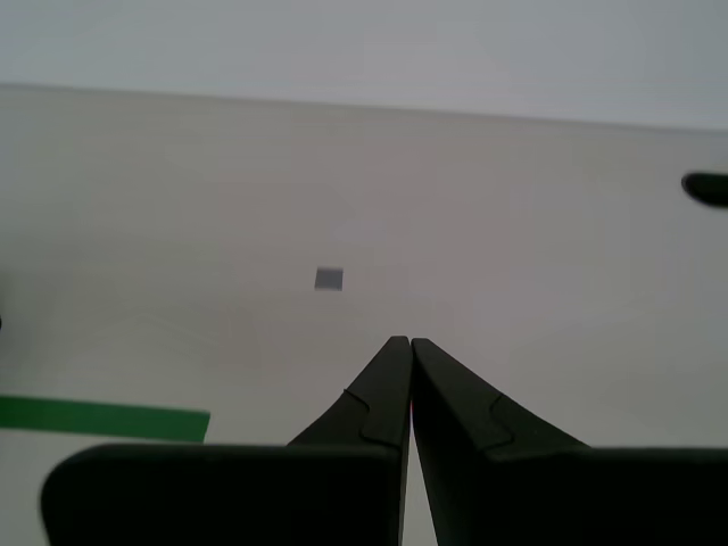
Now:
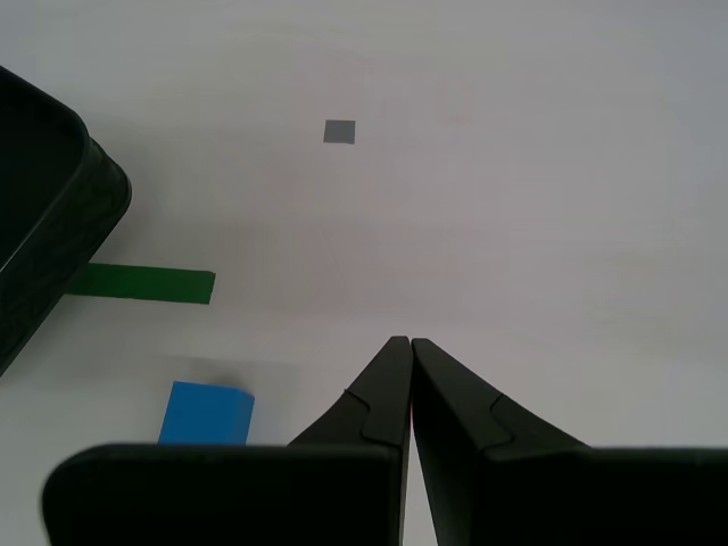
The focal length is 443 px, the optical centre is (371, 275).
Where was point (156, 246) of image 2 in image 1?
[156, 385]
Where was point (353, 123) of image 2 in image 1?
[340, 272]
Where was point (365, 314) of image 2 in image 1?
hidden
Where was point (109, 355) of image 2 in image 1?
hidden
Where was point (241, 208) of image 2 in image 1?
[237, 348]
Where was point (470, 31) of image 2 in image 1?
[442, 186]
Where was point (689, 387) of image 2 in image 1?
hidden
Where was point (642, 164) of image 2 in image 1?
[598, 302]
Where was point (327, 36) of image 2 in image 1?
[319, 191]
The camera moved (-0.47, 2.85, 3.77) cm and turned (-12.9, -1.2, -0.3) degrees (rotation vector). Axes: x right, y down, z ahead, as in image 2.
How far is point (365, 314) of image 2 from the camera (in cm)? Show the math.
In image 1: hidden, so can't triangulate
Depth ≈ 31.4 cm
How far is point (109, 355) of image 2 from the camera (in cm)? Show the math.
In image 1: hidden, so can't triangulate
Depth ≈ 30.1 cm
